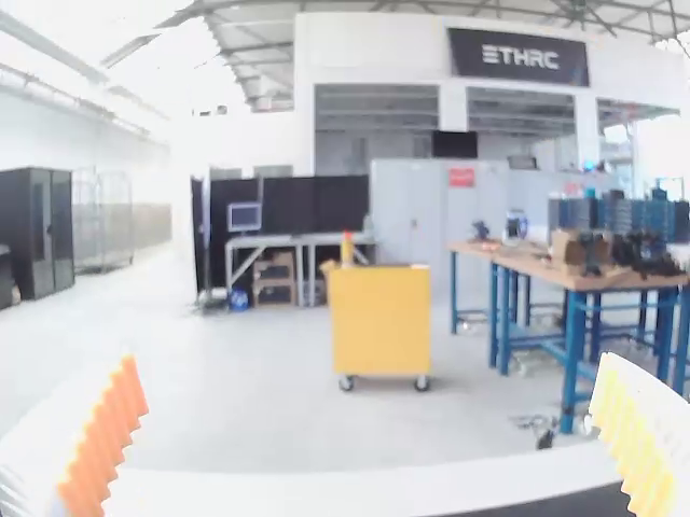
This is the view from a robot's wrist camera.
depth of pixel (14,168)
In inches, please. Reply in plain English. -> Pixel (14,168) is at a depth of 280 inches.
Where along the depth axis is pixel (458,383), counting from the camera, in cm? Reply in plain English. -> From where the picture was taken, pixel (458,383) is about 462 centimeters away.
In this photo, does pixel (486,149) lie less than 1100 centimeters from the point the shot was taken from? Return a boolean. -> True
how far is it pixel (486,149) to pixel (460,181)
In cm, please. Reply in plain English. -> The real-world distance between pixel (486,149) and pixel (460,181) is approximately 102 centimeters.
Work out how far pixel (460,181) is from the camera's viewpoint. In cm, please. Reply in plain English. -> Pixel (460,181) lies at roughly 803 centimeters from the camera.
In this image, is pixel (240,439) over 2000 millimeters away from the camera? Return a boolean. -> True
